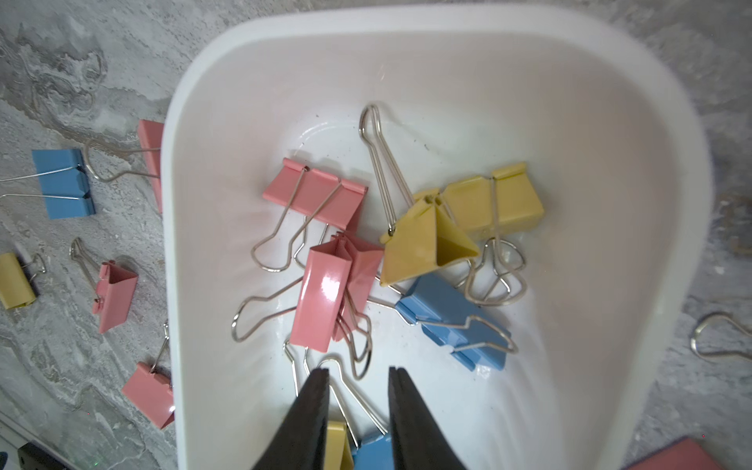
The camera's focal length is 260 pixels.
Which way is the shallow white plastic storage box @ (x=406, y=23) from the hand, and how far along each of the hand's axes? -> Right 12 millimeters, then up 104 millimeters, then forward 27 millimeters.
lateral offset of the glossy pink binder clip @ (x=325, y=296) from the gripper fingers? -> Left 17 millimeters.
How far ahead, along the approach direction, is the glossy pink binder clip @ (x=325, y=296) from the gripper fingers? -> 34 millimeters.
